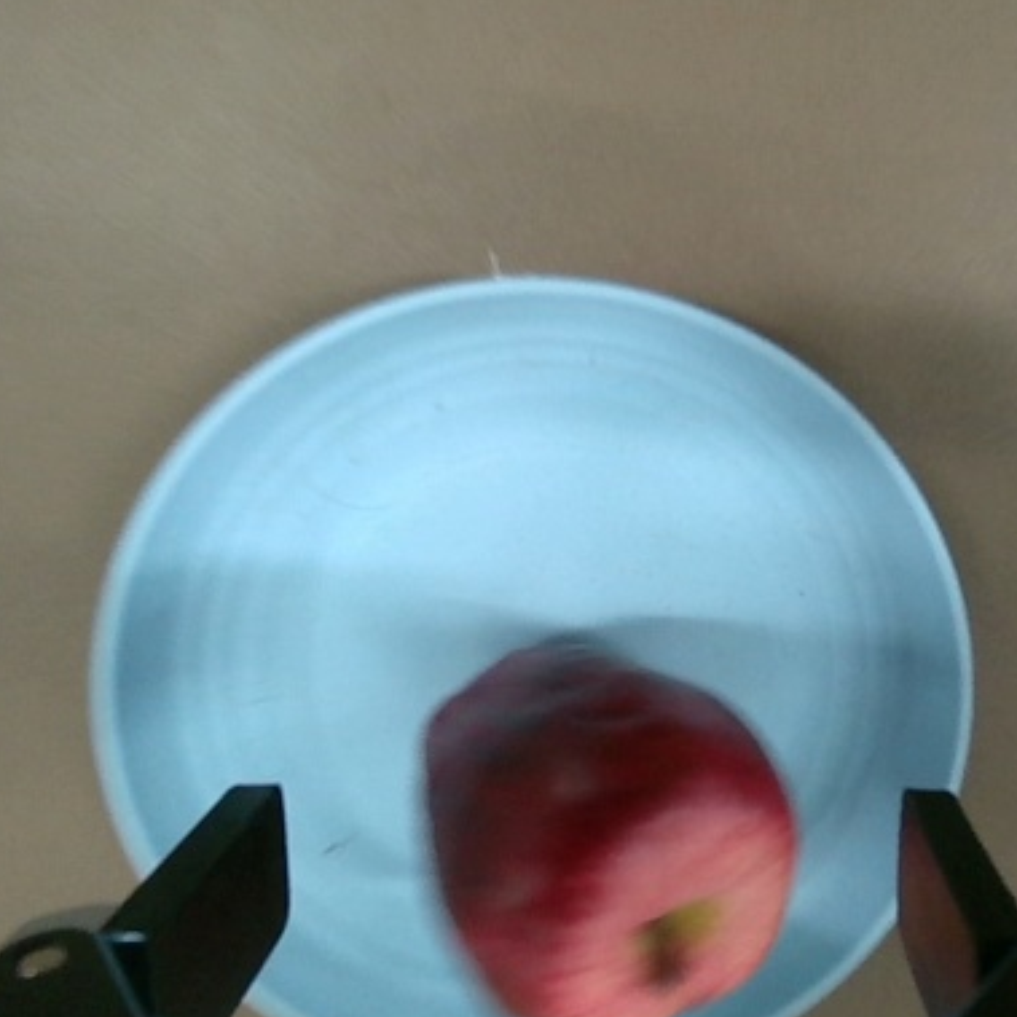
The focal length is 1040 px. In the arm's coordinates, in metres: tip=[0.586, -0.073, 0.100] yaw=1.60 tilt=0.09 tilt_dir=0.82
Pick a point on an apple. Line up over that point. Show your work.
Apple: pixel (610, 809)
Spot straight below the gripper: (592, 748)
Error right in the image ≈ 0.004 m
Error up in the image ≈ -0.008 m
Image right, in the arm's axes = (cos(yaw), sin(yaw)) = (cos(1.60), sin(1.60)) = (-0.029, 1.000)
Image up, in the arm's axes = (-sin(yaw), cos(yaw)) = (-1.000, -0.029)
Move = error right × image right + error up × image up = 0.004 × (-0.029, 1.000) + (-0.008) × (-1.000, -0.029) = (0.008, 0.004) m
Target = tip + move = (0.586, -0.073) + (0.008, 0.004) = (0.594, -0.069) m
Distance to move = √(0.008² + 0.004²) = 0.009 m
Already lined up (within 0.02 m)? 0.009 < 0.02, so yes
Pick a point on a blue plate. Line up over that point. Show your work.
Blue plate: pixel (473, 470)
Spot straight below the gripper: (592, 748)
Error right in the image ≈ -0.027 m
Error up in the image ≈ 0.047 m
Image right, in the arm's axes = (cos(yaw), sin(yaw)) = (cos(1.60), sin(1.60)) = (-0.029, 1.000)
Image up, in the arm's axes = (-sin(yaw), cos(yaw)) = (-1.000, -0.029)
Move = error right × image right + error up × image up = -0.027 × (-0.029, 1.000) + 0.047 × (-1.000, -0.029) = (-0.046, -0.028) m
Target = tip + move = (0.586, -0.073) + (-0.046, -0.028) = (0.540, -0.101) m
Distance to move = √((-0.046)² + (-0.028)²) = 0.054 m
Already lined up (within 0.02 m)? 0.054 ≥ 0.02, so no
